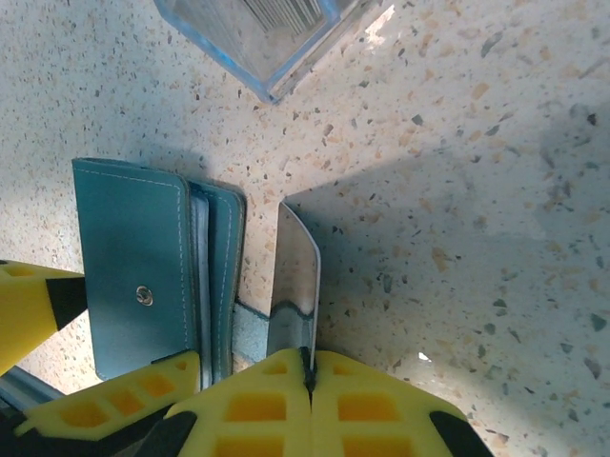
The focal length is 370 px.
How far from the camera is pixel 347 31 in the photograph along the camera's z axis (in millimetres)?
98

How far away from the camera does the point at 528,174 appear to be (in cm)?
7.9

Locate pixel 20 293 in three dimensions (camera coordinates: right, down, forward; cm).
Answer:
(-12.1, 2.6, 15.6)

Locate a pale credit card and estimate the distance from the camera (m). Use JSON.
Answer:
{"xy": [298, 267], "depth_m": 0.111}

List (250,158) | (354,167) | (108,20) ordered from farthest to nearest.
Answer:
(108,20) → (250,158) → (354,167)

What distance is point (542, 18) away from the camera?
0.073 metres

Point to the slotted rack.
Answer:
(257, 47)

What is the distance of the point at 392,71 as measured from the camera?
0.093m

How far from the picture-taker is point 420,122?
91 millimetres

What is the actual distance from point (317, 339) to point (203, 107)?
3.62 inches

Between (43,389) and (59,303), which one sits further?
(43,389)

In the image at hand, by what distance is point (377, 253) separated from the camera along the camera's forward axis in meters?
0.104

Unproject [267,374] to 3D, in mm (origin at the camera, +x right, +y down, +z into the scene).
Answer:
(-8, 29, 77)

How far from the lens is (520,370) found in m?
0.086

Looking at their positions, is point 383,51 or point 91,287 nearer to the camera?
point 383,51

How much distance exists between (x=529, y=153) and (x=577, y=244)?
0.83 inches

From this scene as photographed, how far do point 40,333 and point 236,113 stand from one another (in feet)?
0.450

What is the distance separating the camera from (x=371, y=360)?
0.363 feet

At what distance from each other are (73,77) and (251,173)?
0.134m
